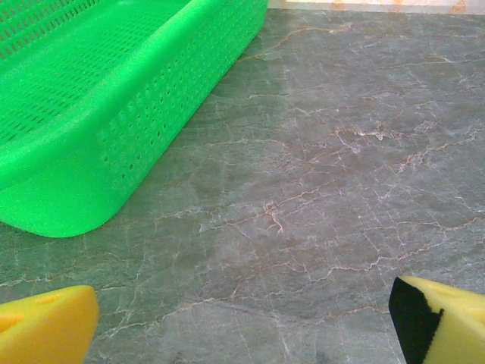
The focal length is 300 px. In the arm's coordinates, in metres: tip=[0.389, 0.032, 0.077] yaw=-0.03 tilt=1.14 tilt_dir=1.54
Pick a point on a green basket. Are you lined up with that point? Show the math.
Green basket: pixel (114, 114)
Going straight down, the gripper lands at: (244, 339)
Gap right in the picture ≈ -0.049 m
Gap up in the picture ≈ 0.059 m
Picture right, in the arm's axes = (cos(yaw), sin(yaw)) = (cos(-0.03), sin(-0.03)) = (1.000, -0.030)
Picture up, in the arm's axes = (-sin(yaw), cos(yaw)) = (0.030, 1.000)
Move = gap right * picture right + gap up * picture up = -0.049 * (1.000, -0.030) + 0.059 * (0.030, 1.000) = (-0.047, 0.060) m
New position = tip + move = (0.389, 0.032) + (-0.047, 0.060) = (0.342, 0.092) m
Length of the move = sqrt((-0.047)^2 + 0.060^2) = 0.076 m
Lined up (within 0.02 m)? 0.076 >= 0.02, so no
